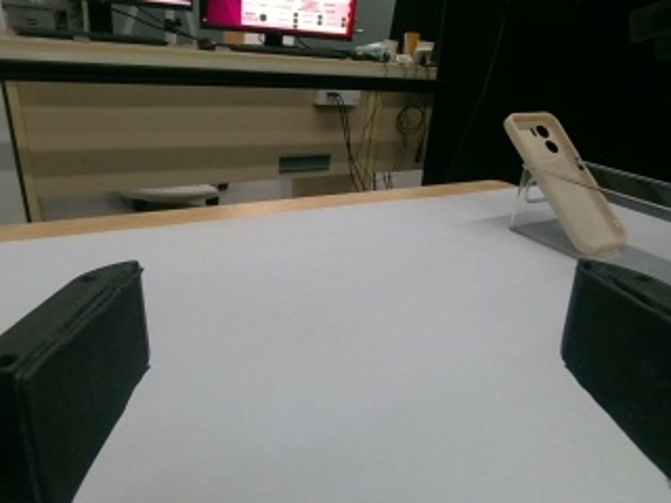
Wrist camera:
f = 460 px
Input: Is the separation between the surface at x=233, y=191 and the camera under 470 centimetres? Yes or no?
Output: yes
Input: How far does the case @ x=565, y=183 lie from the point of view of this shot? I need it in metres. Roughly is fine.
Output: 0.49 metres
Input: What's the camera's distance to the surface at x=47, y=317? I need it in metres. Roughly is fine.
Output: 0.07 metres
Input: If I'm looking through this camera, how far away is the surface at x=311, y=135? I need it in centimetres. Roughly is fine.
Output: 165 centimetres
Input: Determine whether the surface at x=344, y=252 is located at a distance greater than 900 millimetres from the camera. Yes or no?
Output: no
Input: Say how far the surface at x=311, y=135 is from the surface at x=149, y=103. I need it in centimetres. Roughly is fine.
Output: 57 centimetres
